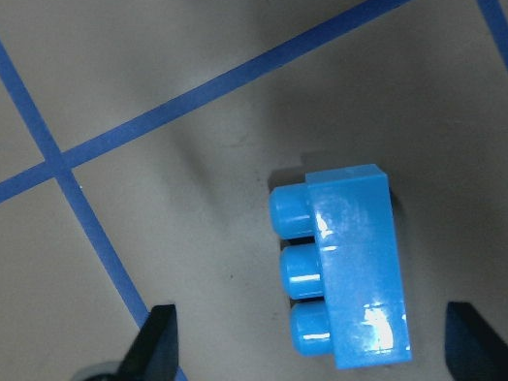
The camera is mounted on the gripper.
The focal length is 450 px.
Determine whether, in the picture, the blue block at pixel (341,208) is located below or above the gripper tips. Above.
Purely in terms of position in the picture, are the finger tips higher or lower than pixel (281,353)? Higher.
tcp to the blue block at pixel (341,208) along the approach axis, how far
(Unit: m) 0.038 m.
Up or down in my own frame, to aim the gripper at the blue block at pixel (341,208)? Up.
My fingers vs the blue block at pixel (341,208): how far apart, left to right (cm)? 1.5 cm to the right.
